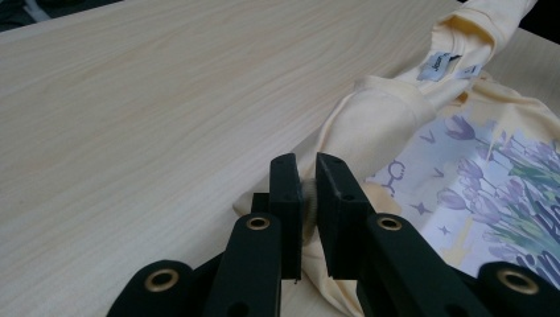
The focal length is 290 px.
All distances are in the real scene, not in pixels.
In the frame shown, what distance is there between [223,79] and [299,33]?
5.26 inches

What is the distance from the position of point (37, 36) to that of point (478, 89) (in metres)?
0.492

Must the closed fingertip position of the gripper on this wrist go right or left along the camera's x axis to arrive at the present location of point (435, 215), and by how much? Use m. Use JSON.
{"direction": "right", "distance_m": 0.112}

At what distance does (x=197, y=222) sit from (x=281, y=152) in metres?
0.090

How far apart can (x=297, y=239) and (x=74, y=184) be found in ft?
0.656

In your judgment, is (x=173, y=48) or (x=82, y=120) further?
(x=173, y=48)

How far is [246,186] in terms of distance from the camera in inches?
8.71

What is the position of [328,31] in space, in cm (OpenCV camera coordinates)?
(6.4, -16.9, 37.8)

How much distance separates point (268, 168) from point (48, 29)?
0.296m

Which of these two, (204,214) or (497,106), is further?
(497,106)

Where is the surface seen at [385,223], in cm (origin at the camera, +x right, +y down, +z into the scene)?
(2.6, 1.6, 7.0)

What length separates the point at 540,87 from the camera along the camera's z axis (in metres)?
0.364

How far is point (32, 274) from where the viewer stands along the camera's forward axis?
0.169m

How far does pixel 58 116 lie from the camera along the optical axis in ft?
0.788

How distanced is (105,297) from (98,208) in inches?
2.41

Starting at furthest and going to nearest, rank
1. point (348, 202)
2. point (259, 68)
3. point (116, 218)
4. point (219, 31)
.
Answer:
point (219, 31) → point (259, 68) → point (116, 218) → point (348, 202)

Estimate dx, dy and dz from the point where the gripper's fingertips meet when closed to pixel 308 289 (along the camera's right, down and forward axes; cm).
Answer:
(0.8, 7.6, 6.8)

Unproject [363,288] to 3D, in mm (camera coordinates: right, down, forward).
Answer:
(21, 33, 73)

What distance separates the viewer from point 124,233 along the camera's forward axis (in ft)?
0.620

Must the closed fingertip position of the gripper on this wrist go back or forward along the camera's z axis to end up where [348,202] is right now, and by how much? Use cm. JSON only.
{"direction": "back", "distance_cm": 4.2}

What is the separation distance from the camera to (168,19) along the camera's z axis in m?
0.351

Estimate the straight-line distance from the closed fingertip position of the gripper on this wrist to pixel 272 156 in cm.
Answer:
13.0

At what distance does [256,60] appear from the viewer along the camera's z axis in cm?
31.9

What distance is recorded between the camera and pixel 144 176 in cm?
21.6

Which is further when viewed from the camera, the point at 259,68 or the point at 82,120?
the point at 259,68

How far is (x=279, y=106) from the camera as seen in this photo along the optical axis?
0.279m

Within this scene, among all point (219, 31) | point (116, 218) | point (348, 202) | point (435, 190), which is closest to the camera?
point (348, 202)
